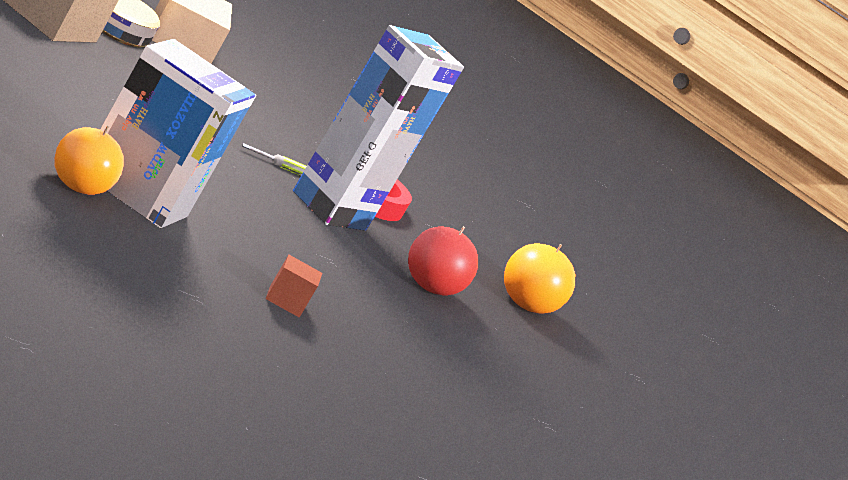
how far past the spot at (235, 125) is the can located at (132, 23), depth-wise
Answer: Approx. 0.40 meters
Tell me the distance from the viewpoint to the box located at (194, 24).
Answer: Approx. 2.88 meters
Q: distance between the box located at (194, 24) and the can located at (132, 23)?
Answer: Approx. 0.10 meters
Which one is less deep in the scene, the spot at (257, 117) or the cube located at (294, 286)?
Answer: The cube located at (294, 286)
What is the direct line distance between the cube located at (294, 286) and the spot at (714, 112)?
Answer: Approx. 1.72 meters
Depth estimate for the spot at (114, 37), please.
Answer: Approx. 2.82 meters
